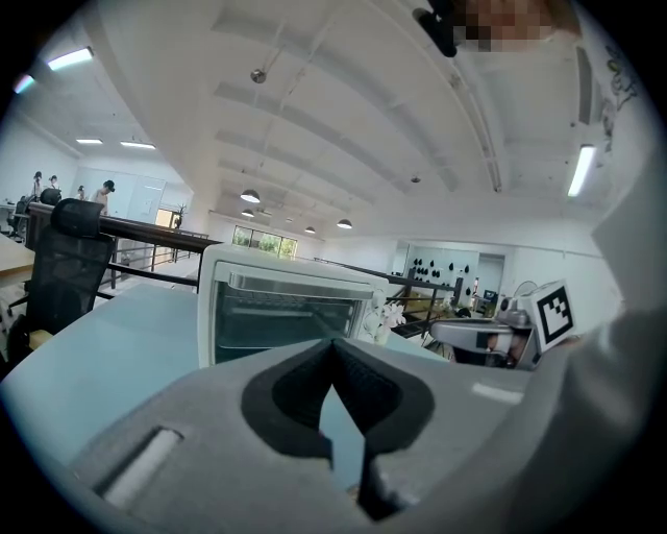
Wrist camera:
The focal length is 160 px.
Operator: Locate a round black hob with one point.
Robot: I don't see any round black hob in this image.
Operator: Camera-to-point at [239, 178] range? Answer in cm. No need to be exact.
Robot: Roughly 443 cm.
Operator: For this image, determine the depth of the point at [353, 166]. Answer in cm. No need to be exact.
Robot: Somewhere near 382 cm.
